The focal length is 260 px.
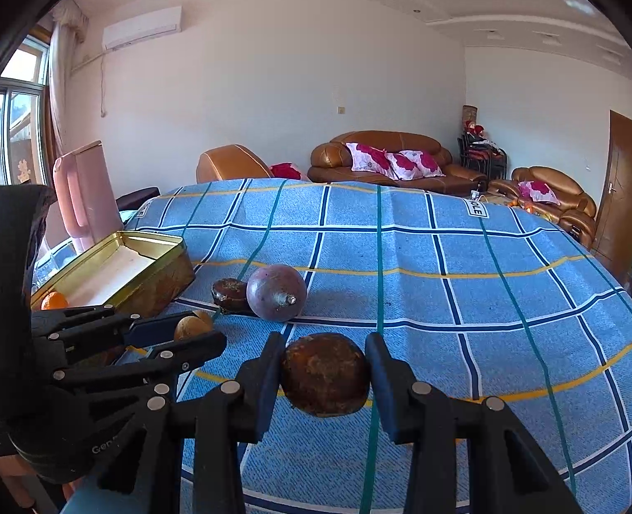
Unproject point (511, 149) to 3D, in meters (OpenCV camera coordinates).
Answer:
(2.944, -1.713, 2.768)

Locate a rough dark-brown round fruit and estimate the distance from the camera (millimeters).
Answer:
(325, 375), 93 millimeters

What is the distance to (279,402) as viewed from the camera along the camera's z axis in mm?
149

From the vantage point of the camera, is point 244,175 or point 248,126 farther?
point 248,126

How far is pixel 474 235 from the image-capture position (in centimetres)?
29.7

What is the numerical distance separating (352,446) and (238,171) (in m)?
1.330

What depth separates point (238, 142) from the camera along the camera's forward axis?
7.413 feet

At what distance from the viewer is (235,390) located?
7.2 centimetres

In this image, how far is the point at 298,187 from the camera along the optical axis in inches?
15.18

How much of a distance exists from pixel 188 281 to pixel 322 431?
0.228 metres

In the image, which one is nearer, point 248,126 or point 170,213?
point 170,213

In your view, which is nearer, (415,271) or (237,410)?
(237,410)

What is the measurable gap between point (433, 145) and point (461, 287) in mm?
3361

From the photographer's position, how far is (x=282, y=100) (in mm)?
2240

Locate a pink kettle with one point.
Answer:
[87,191]

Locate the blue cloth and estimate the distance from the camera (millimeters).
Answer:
(445, 278), 257 millimeters

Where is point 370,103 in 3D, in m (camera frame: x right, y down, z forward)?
(0.637, -1.875, 2.633)

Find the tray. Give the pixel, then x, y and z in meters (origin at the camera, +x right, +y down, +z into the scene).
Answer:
(155, 274), at (-0.167, 0.015, 0.226)

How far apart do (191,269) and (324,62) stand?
9.473ft

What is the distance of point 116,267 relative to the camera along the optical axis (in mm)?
302

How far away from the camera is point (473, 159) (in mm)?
2999
